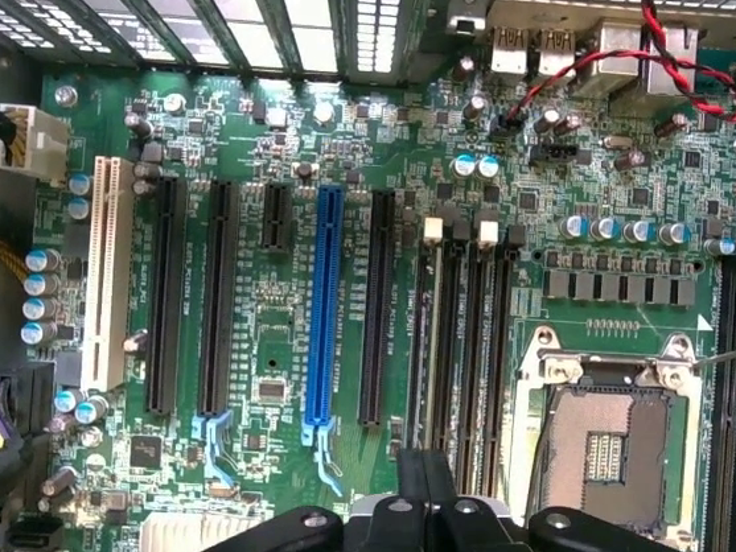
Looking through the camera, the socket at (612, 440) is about 20.8 cm away.
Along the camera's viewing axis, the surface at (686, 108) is 20.6 cm out.
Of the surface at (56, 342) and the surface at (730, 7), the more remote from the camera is the surface at (56, 342).
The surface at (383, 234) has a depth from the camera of 20.1 cm.
